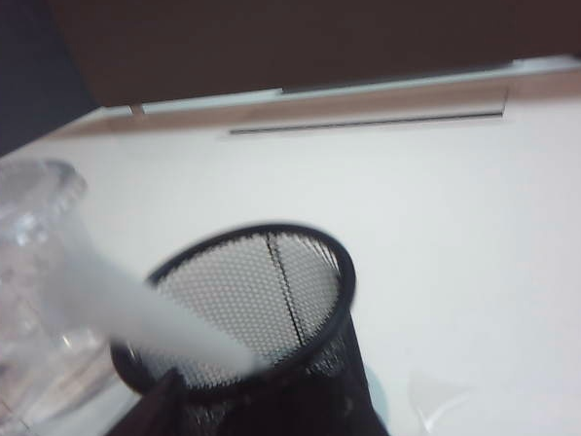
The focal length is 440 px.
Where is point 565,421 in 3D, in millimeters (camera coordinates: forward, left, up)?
(189, -119, -88)

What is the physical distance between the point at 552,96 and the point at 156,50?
2.053 feet

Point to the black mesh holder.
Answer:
[270,351]

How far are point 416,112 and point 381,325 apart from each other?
357mm

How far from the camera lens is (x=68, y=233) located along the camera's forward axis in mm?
473

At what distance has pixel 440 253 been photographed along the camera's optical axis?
305 mm

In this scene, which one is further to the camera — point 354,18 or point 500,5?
point 354,18

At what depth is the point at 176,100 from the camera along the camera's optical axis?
850mm

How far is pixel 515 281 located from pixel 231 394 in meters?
0.204

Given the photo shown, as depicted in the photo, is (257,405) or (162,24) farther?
(162,24)

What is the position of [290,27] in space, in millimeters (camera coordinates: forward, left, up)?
(656, 0, 282)

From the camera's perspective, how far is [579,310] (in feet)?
0.775

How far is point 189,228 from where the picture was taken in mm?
433

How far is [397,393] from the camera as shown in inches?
8.77

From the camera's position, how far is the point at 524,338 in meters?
0.231

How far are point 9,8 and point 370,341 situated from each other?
10.668 feet

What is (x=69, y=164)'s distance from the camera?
71.7cm

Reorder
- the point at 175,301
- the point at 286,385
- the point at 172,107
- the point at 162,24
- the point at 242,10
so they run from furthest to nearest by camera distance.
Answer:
1. the point at 172,107
2. the point at 162,24
3. the point at 242,10
4. the point at 175,301
5. the point at 286,385
